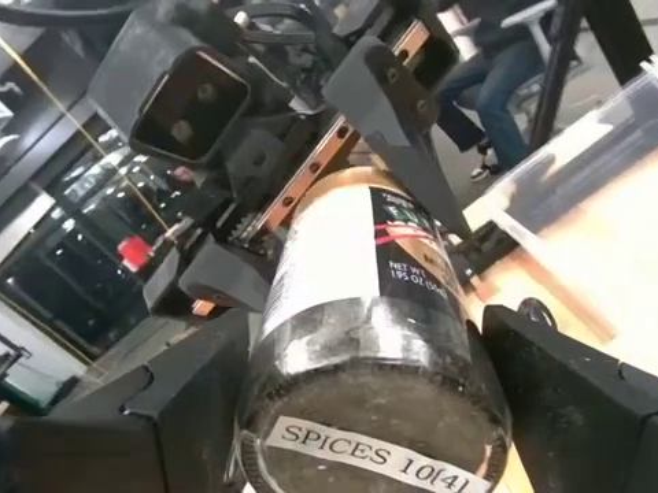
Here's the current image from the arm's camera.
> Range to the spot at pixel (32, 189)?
~423.0 cm
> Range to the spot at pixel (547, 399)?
~7.8 cm
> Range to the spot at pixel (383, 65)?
~17.0 cm
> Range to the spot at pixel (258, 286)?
~17.7 cm
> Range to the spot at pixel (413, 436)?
~8.0 cm
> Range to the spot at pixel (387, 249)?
~10.9 cm
